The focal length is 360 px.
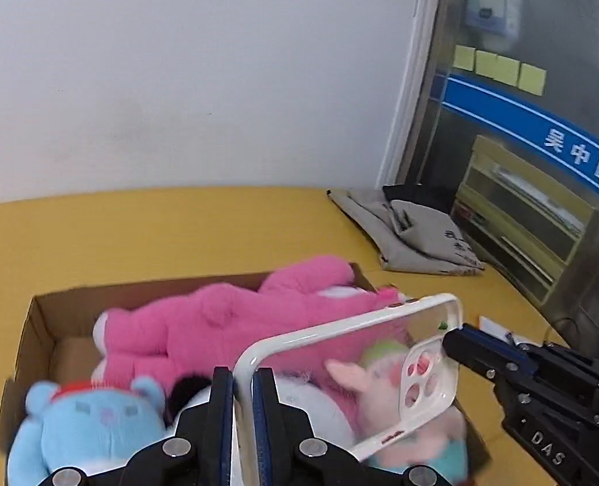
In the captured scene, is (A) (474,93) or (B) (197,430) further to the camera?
(A) (474,93)

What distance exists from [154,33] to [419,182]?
91.4 cm

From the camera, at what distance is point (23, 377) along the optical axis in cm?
25.0

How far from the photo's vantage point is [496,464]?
372 millimetres

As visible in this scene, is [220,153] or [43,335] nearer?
[43,335]

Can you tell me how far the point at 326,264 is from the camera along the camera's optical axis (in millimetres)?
484

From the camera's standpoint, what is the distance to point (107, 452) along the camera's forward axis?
0.642 feet

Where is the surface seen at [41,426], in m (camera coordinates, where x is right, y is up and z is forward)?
(-0.208, -0.148, 0.205)

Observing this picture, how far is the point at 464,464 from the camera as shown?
0.900ft

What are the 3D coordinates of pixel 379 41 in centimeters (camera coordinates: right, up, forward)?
(24.5, 57.0, 87.4)

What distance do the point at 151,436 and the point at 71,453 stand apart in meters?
0.067

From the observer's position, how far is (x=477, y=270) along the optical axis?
80.6cm

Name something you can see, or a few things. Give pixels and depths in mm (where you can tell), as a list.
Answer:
- blue plush (93,429): 204 mm
- cardboard box (36,331): 309 mm
- clear phone case (335,366)
- pink plush (220,325): 334 mm

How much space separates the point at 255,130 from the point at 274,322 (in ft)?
2.081

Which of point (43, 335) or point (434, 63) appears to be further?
point (434, 63)

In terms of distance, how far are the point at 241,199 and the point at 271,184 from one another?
141 mm

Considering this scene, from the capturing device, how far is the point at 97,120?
67.3cm

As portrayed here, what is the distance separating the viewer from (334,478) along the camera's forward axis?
0.064 m
